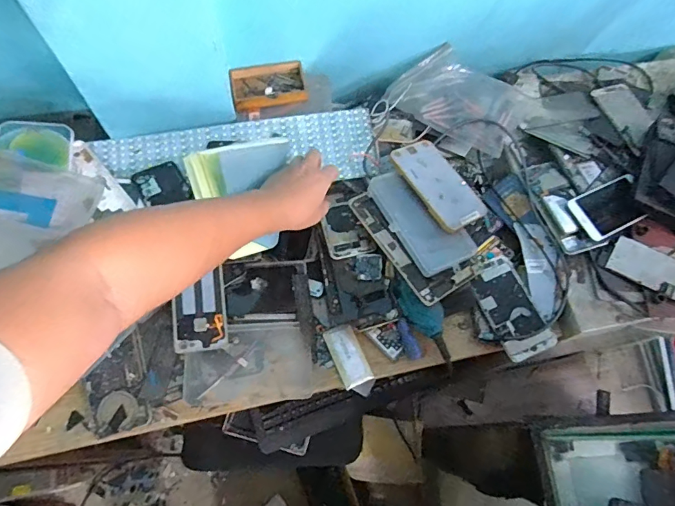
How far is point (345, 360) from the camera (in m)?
0.65
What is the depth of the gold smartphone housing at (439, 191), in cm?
70.7
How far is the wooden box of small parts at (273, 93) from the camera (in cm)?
75.1
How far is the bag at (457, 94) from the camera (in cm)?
78.4
